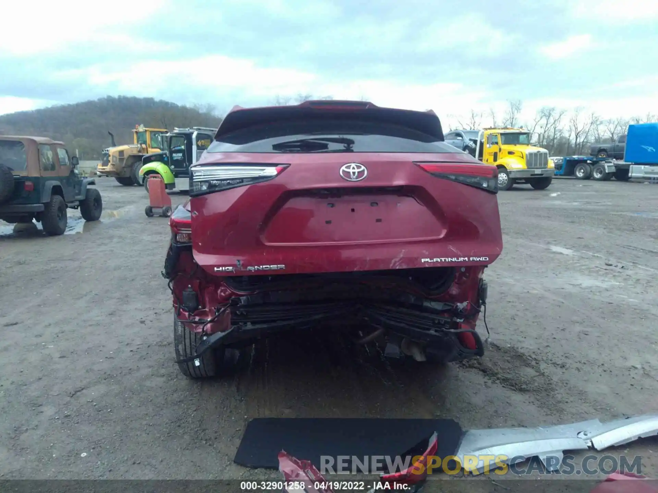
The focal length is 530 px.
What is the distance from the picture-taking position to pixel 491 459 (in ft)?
9.27

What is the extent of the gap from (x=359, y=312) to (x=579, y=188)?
905 inches

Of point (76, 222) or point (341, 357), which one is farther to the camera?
point (76, 222)

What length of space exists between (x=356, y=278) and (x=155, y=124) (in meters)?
55.4

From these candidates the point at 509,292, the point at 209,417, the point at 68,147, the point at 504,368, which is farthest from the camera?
the point at 68,147

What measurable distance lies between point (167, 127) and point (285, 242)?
2043 inches

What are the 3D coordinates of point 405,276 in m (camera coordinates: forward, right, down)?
(3.04, 0.44, 0.17)

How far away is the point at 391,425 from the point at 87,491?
5.53ft

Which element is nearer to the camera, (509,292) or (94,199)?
(509,292)

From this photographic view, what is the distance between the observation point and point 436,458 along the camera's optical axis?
9.32 ft

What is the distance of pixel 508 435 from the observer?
3.06m

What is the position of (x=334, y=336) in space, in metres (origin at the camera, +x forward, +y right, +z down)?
(4.45, 0.05, 0.76)

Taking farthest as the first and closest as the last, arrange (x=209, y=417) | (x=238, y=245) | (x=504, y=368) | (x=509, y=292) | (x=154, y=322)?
(x=509, y=292) → (x=154, y=322) → (x=504, y=368) → (x=209, y=417) → (x=238, y=245)

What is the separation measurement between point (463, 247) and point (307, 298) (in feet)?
2.97

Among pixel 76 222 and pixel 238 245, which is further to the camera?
pixel 76 222

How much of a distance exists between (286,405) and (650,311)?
408 cm

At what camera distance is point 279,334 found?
3.14 meters

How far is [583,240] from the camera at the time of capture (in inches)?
370

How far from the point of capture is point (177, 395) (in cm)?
361

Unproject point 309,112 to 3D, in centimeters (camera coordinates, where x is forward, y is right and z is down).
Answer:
(327, -12, -84)

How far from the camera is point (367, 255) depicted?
275 cm

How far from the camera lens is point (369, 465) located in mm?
2820

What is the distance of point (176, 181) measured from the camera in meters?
19.6
